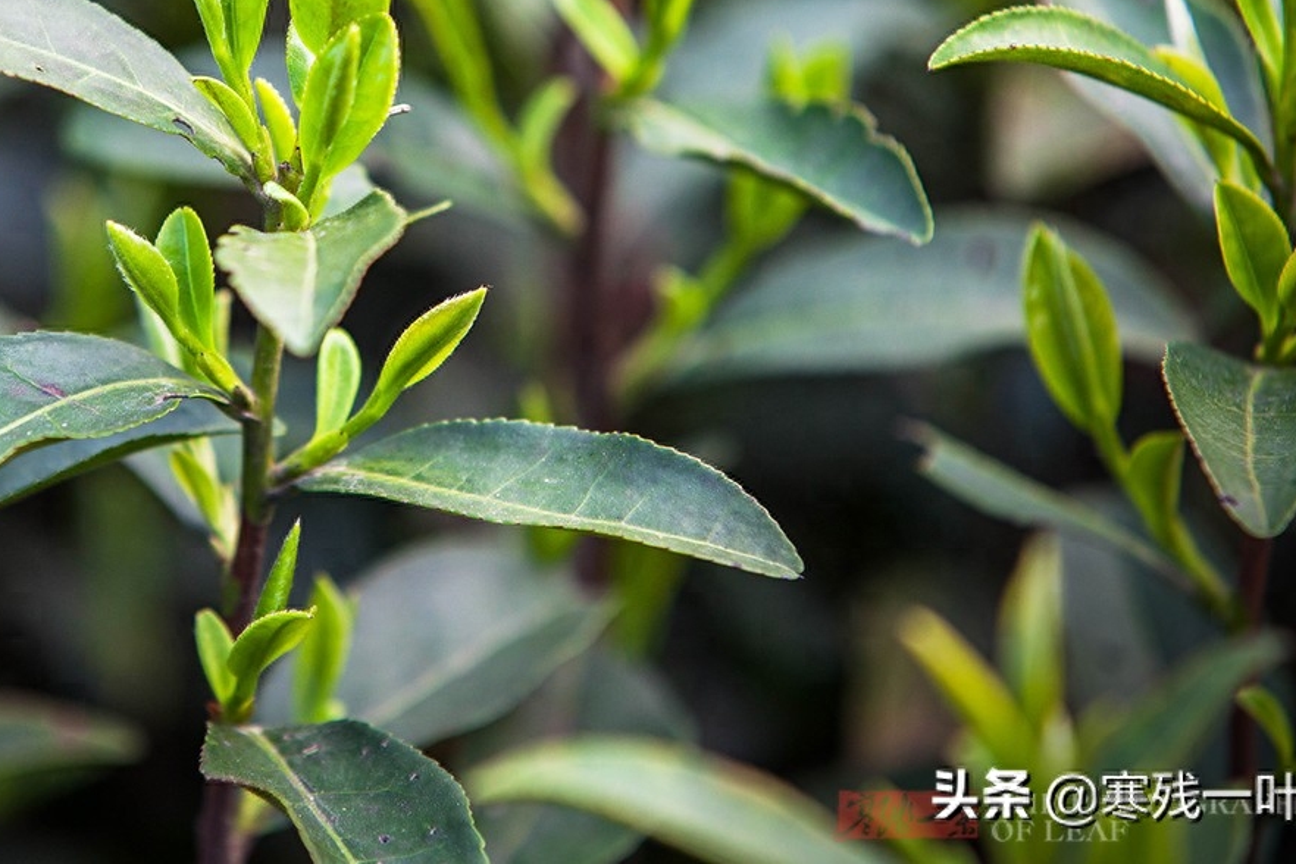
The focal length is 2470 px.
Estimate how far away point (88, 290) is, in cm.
40.2
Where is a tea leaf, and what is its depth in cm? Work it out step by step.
Position in the image: (567, 488)
Opposite edges: (300, 479), (782, 532)
Apparent size = √((782 - 300)² + (532 - 479)²) = 485 px
Real size ≈ 5.1 cm
Depth = focal length · real size / apparent size = 2470 · 5.1 / 485 = 26.0 cm
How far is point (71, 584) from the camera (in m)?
0.493
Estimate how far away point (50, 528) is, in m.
0.510
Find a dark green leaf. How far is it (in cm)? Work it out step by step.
Position in the image: (907, 301)
Opposite edges: (636, 375), (1163, 281)
Apparent size = √((1163 - 636)² + (375 - 281)²) = 535 px
Real size ≈ 8.1 cm
Depth = focal length · real size / apparent size = 2470 · 8.1 / 535 = 37.4 cm
